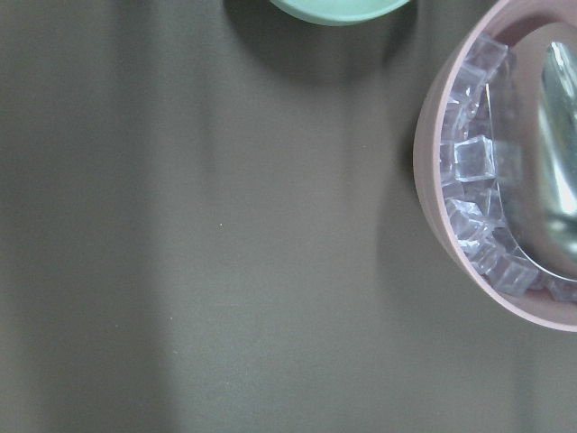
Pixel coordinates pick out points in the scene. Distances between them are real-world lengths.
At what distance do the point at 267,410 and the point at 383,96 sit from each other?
9.67 inches

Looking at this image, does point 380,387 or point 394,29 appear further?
point 380,387

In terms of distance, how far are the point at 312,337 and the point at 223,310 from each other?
0.227ft

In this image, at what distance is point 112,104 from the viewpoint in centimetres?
27.4

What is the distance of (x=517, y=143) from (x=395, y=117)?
85 mm

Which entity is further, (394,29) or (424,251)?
(424,251)

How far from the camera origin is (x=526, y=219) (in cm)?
24.2

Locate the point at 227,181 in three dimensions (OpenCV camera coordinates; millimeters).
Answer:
(-43, -23, 289)

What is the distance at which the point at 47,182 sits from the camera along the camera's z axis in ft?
0.90

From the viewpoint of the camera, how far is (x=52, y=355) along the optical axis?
0.938ft

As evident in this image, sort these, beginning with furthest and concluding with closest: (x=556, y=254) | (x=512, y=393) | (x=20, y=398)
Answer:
(x=512, y=393) → (x=20, y=398) → (x=556, y=254)

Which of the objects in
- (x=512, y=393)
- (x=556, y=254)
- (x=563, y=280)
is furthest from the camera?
(x=512, y=393)

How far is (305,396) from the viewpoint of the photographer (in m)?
0.31

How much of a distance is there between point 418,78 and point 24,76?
26.4cm

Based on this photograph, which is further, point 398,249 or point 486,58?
point 398,249

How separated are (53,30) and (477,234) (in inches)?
11.49

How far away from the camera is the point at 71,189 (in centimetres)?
27.6

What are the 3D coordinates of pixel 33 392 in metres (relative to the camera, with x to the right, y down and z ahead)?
(-0.177, 0.123, 0.287)

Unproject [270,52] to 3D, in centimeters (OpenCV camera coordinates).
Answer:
(-1.3, -11.1, 28.4)

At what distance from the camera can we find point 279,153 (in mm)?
292

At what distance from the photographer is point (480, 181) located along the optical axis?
0.25 m

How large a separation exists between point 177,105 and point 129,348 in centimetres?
17.1

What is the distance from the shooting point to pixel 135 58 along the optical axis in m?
0.27
